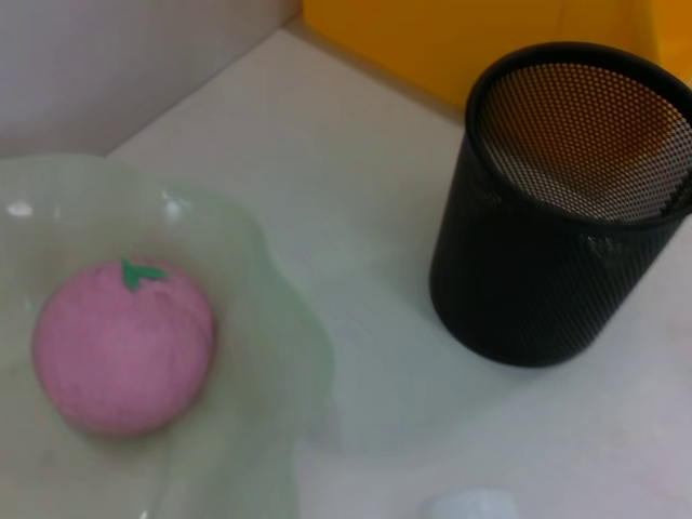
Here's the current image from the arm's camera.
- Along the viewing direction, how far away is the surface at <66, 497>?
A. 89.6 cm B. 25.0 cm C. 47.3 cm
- B
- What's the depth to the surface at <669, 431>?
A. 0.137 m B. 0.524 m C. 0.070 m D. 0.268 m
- D
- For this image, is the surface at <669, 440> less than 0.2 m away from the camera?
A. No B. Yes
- A
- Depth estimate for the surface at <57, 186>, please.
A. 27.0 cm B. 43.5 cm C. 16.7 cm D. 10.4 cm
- A
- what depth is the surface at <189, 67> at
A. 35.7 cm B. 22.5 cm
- A
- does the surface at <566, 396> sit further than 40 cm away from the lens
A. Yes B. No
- B
